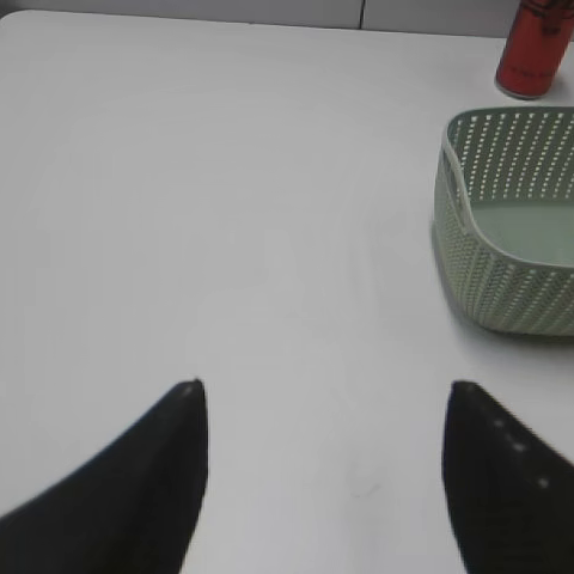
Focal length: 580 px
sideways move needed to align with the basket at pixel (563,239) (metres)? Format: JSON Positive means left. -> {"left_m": -0.191}
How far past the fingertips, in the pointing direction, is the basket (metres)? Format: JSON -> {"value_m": 0.343}
